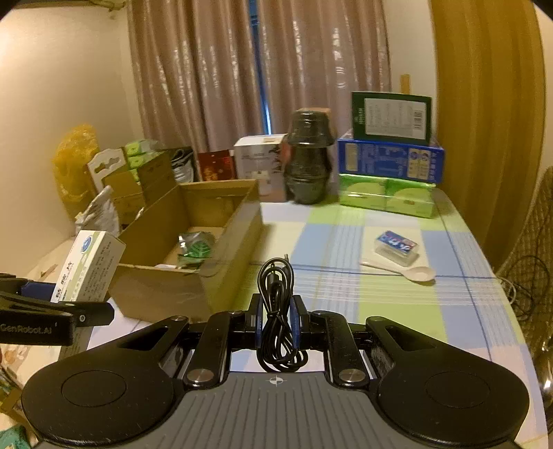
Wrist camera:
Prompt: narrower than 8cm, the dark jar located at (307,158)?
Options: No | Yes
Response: No

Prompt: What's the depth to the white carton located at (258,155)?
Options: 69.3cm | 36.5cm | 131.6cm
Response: 69.3cm

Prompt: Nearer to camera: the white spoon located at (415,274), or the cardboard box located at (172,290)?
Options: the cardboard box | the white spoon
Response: the cardboard box

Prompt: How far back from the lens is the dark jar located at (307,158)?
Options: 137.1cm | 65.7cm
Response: 65.7cm

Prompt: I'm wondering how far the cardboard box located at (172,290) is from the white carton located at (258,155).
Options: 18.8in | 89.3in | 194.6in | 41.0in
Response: 18.8in

